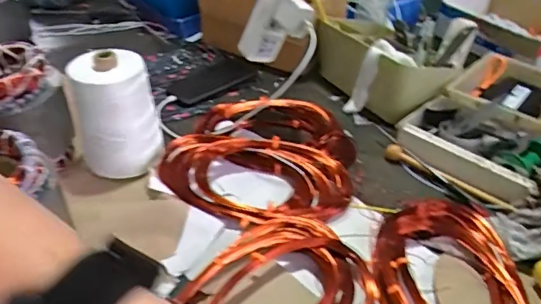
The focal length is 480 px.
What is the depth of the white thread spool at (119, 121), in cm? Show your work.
Opposite edges: (99, 49), (129, 178)
Real size ≈ 18.6 cm
Apparent size = √((129 - 99)² + (178 - 49)²) = 132 px
Depth = focal length × real size / apparent size = 480 × 18.6 / 132 = 67.6 cm
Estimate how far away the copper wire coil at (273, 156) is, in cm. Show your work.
Opposite edges: (158, 169), (356, 154)
Real size ≈ 29.5 cm
Apparent size = √((356 - 158)² + (169 - 154)²) = 199 px
Depth = focal length × real size / apparent size = 480 × 29.5 / 199 = 71.2 cm
